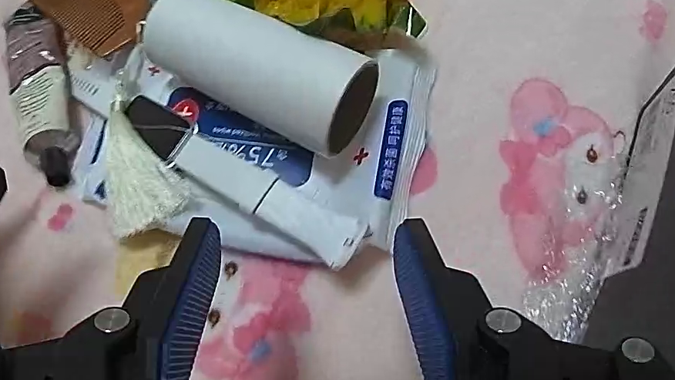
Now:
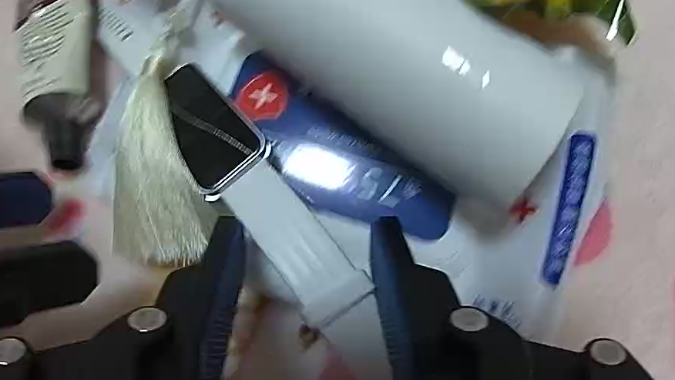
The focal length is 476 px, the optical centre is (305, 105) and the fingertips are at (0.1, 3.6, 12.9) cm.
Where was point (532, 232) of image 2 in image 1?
[366, 168]
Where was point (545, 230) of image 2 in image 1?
[374, 165]
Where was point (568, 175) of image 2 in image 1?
[387, 128]
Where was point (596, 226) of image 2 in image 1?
[423, 163]
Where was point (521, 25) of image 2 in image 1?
[345, 41]
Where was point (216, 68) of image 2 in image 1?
[156, 96]
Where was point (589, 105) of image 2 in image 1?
[403, 83]
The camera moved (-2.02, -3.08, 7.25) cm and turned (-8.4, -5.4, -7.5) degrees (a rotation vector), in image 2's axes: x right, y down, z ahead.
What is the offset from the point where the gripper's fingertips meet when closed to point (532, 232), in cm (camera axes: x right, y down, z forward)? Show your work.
Same point in image 1: (366, 168)
Lens distortion: too large to triangulate
Depth: about 11.1 cm
Right of the camera: about 5.9 cm
Down from the camera: about 3.3 cm
From the fingertips = (right, down, depth) - fingertips = (5.9, 3.3, 11.1) - (0.1, 3.6, 12.9) = (5.8, -0.3, -1.8) cm
Between the fingers? no
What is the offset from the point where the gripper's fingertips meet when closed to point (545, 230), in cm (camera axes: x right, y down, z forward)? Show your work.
Same point in image 1: (374, 165)
Lens distortion: too large to triangulate
Depth: about 10.9 cm
Right of the camera: about 6.2 cm
Down from the camera: about 3.2 cm
From the fingertips = (right, down, depth) - fingertips = (6.2, 3.2, 10.9) - (0.1, 3.6, 12.9) = (6.1, -0.4, -2.0) cm
Between the fingers? no
